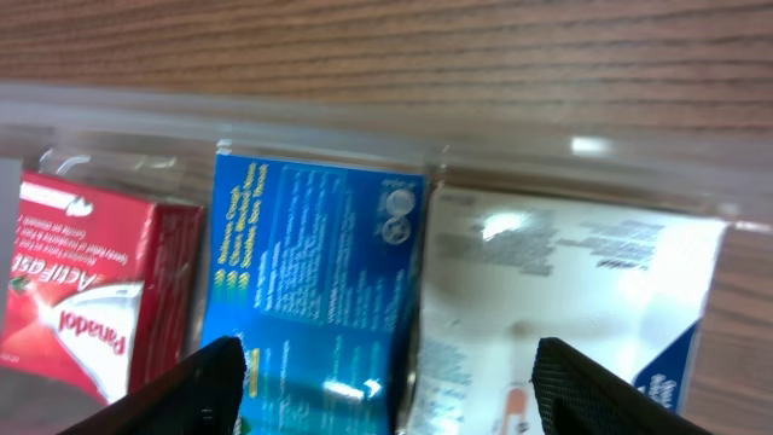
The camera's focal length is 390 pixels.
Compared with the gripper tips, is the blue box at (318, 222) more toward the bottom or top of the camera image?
Top
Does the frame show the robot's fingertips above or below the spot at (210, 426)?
Above
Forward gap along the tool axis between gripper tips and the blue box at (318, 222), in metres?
About 0.052 m
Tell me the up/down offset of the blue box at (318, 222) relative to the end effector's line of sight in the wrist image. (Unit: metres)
Up: 0.012 m
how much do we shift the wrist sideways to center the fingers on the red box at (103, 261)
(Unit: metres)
Left: 0.115 m
